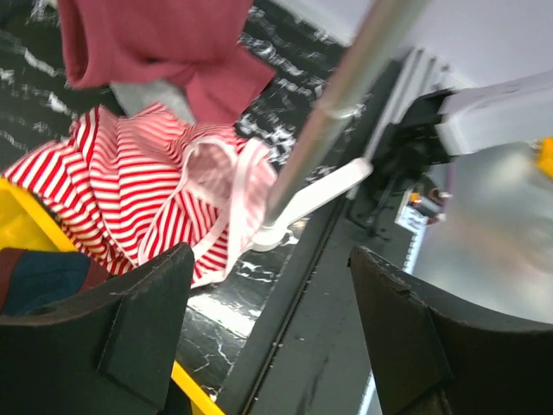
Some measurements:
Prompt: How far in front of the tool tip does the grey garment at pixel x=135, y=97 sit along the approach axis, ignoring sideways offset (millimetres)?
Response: 311mm

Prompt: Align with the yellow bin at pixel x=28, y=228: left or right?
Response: left

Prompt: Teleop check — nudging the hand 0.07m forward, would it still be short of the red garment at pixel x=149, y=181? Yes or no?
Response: yes

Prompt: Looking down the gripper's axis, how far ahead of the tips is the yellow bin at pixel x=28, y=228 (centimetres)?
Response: 13.8cm

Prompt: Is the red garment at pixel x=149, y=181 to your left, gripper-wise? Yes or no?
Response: yes

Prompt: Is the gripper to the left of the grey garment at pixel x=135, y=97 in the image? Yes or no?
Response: no

